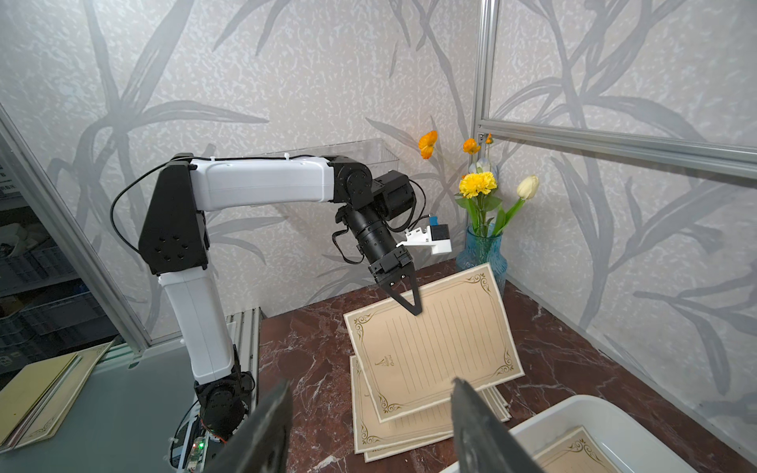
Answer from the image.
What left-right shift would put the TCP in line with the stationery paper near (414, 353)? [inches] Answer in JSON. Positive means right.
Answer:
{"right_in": 2.8}
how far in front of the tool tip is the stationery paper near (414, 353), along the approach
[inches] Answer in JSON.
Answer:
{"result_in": 9.9}
